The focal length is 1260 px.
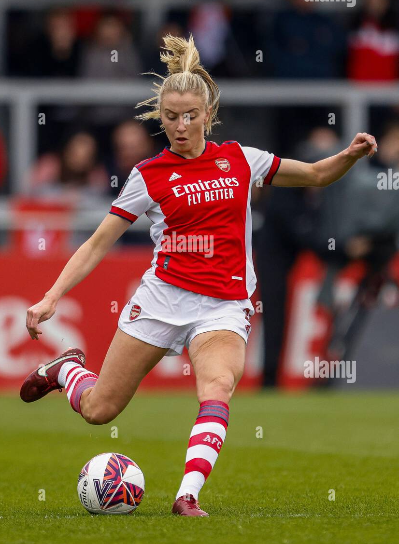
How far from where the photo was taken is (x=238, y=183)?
6.64m

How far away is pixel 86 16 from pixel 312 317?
5.64 metres

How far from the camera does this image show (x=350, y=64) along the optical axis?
55.6ft

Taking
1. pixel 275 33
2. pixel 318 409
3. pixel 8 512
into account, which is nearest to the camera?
pixel 8 512

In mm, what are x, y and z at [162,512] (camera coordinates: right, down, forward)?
(-188, 1227, 6409)

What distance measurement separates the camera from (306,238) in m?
14.1

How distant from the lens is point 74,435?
34.8 feet

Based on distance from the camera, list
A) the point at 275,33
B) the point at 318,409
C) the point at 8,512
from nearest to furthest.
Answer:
the point at 8,512 < the point at 318,409 < the point at 275,33

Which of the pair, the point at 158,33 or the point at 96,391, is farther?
the point at 158,33

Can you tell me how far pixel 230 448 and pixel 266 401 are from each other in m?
3.46

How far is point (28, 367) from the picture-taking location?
13729 mm

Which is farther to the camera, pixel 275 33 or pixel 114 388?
pixel 275 33

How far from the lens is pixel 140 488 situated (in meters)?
6.54

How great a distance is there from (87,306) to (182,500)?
7988 millimetres

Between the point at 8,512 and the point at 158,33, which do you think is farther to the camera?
the point at 158,33

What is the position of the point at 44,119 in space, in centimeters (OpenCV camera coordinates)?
(-203, -200, 1644)

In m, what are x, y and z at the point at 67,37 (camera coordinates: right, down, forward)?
(-1.68, -3.00, 16.04)

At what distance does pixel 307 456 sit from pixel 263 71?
28.8 ft

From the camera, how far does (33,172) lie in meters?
15.7

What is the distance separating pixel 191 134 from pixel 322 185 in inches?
32.7

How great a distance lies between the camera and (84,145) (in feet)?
48.7

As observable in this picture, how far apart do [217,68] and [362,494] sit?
10224mm

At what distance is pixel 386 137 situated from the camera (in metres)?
14.7
